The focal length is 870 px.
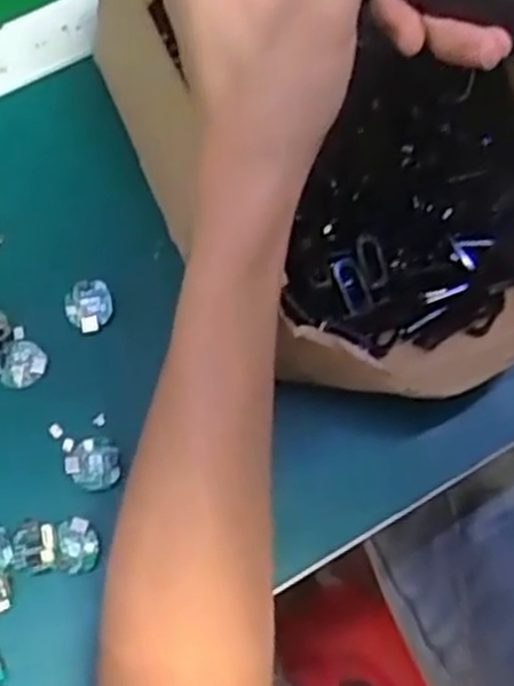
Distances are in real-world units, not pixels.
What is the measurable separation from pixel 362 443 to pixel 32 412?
156mm

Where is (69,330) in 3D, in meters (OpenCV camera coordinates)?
(-0.092, -0.006, 0.421)

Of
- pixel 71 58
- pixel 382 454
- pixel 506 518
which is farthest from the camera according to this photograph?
pixel 506 518

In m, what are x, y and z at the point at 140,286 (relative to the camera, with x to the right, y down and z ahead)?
(-0.059, -0.028, 0.435)

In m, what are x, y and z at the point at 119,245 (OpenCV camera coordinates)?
(-0.070, -0.049, 0.441)

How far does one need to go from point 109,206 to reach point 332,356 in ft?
0.496

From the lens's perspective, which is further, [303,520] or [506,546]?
[506,546]

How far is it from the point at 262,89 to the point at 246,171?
28mm

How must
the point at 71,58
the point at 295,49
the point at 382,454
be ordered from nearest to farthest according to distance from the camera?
the point at 295,49
the point at 382,454
the point at 71,58

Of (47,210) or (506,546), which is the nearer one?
(47,210)

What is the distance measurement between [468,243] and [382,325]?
0.198 ft

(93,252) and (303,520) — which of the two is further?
(93,252)

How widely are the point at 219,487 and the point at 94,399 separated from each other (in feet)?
0.341

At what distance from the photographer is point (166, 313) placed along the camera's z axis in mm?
434

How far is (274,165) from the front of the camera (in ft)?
1.048

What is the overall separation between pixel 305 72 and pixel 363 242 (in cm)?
12.5

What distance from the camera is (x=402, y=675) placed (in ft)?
2.441

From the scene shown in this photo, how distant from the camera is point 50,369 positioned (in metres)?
0.413

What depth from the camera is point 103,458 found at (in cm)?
39.3

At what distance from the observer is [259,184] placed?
320 mm

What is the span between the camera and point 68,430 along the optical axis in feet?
1.321

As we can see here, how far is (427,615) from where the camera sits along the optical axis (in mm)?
563

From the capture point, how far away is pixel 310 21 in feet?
1.008
